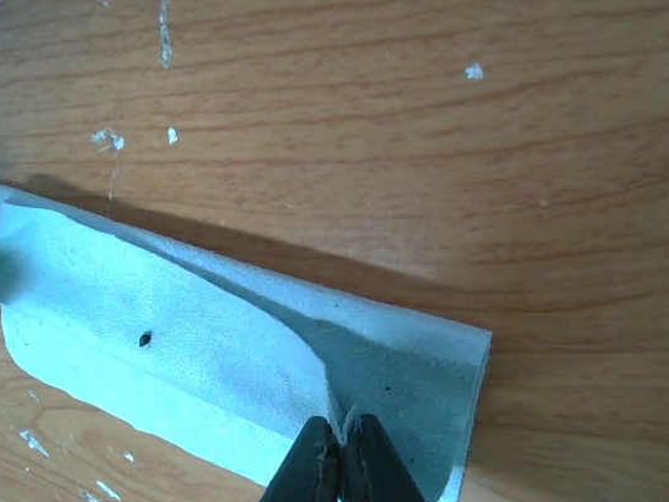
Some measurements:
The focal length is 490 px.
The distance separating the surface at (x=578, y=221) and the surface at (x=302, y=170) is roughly 5.0 cm.
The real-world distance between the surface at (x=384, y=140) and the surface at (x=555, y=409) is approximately 5.7 cm.
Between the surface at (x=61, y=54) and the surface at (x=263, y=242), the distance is 6.7 cm.
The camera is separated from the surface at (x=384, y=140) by 8.8 cm.
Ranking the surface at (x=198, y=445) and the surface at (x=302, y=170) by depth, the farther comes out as the surface at (x=198, y=445).
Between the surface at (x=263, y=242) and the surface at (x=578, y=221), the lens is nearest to the surface at (x=578, y=221).
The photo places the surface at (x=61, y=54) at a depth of 11.5 cm.
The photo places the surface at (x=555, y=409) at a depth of 8.6 cm.
